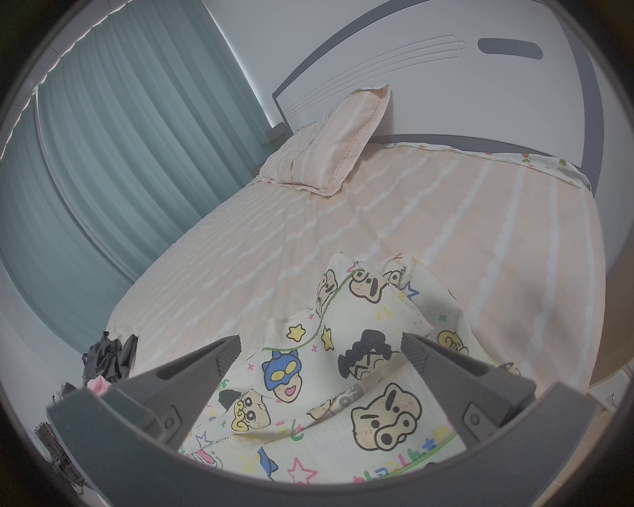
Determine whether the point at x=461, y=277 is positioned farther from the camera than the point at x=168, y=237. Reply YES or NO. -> NO.
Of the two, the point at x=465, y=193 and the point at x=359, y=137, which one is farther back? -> The point at x=359, y=137.
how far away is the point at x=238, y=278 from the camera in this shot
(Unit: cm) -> 31.8 centimetres.
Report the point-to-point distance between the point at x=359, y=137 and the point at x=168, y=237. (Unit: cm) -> 151.0 centimetres.
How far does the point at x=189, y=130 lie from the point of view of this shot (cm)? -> 91.0 centimetres.
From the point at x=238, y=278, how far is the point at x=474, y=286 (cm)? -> 36.9 centimetres.
